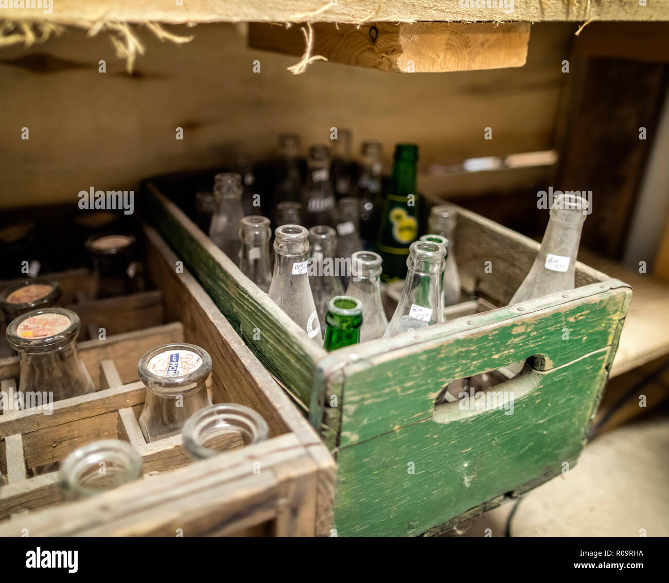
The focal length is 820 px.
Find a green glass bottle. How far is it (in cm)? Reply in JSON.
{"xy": [399, 214], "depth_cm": 86.5}
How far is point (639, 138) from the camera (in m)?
1.10
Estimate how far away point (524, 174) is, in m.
1.18
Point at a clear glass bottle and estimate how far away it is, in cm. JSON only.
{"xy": [294, 279], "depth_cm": 64.3}
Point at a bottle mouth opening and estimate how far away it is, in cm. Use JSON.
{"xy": [222, 429], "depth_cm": 53.1}
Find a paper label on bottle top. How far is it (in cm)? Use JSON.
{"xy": [42, 325], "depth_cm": 63.5}
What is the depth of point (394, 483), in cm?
60.2
